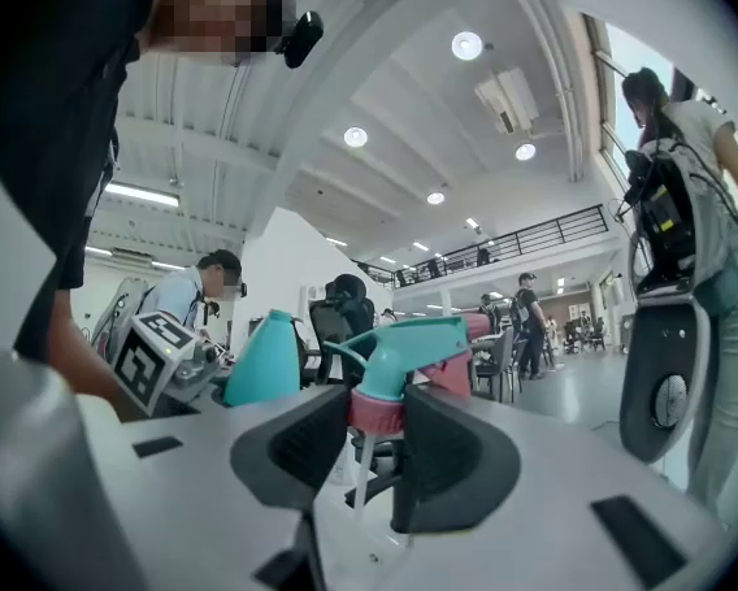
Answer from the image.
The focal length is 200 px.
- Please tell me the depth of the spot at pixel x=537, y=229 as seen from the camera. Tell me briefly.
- The spot at pixel x=537, y=229 sits 4.26 metres from the camera.
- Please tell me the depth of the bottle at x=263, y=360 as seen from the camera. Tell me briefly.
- The bottle at x=263, y=360 sits 0.18 metres from the camera.
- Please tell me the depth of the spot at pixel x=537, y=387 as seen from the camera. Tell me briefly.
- The spot at pixel x=537, y=387 sits 2.02 metres from the camera.
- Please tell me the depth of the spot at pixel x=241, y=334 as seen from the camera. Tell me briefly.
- The spot at pixel x=241, y=334 sits 2.61 metres from the camera.
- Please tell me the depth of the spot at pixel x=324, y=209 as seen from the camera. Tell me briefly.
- The spot at pixel x=324, y=209 sits 7.04 metres from the camera.
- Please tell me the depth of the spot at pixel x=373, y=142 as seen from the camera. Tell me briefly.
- The spot at pixel x=373, y=142 sits 4.50 metres from the camera.
